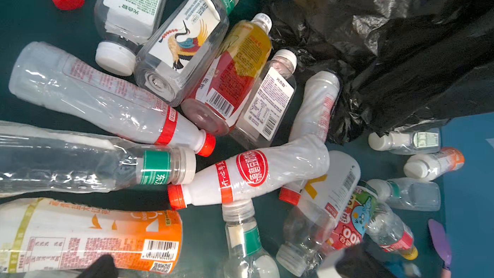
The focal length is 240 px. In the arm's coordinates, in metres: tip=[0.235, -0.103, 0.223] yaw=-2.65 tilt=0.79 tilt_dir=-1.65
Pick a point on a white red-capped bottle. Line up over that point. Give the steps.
White red-capped bottle: pixel (250, 174)
Spot straight below the gripper: (144, 198)
Error right in the image ≈ 0.109 m
Error up in the image ≈ 0.025 m
Image right, in the arm's axes = (cos(yaw), sin(yaw)) = (cos(-2.65), sin(-2.65)) = (-0.882, -0.472)
Image up, in the arm's axes = (-sin(yaw), cos(yaw)) = (0.472, -0.882)
Move = error right × image right + error up × image up = 0.109 × (-0.882, -0.472) + 0.025 × (0.472, -0.882) = (-0.084, -0.073) m
New position = tip + move = (0.235, -0.103) + (-0.084, -0.073) = (0.151, -0.176) m
Length of the move = √((-0.084)² + (-0.073)²) = 0.111 m
Lined up to begin with (within 0.02 m)? 0.111 ≥ 0.02, so no
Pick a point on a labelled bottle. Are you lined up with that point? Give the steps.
Labelled bottle: pixel (52, 80)
Spot straight below the gripper: (144, 198)
Error right in the image ≈ -0.089 m
Error up in the image ≈ 0.103 m
Image right, in the arm's axes = (cos(yaw), sin(yaw)) = (cos(-2.65), sin(-2.65)) = (-0.882, -0.472)
Image up, in the arm's axes = (-sin(yaw), cos(yaw)) = (0.472, -0.882)
Move = error right × image right + error up × image up = -0.089 × (-0.882, -0.472) + 0.103 × (0.472, -0.882) = (0.127, -0.049) m
New position = tip + move = (0.235, -0.103) + (0.127, -0.049) = (0.362, -0.152) m
Length of the move = √(0.127² + (-0.049)²) = 0.136 m
Lined up (within 0.02 m)? 0.136 ≥ 0.02, so no
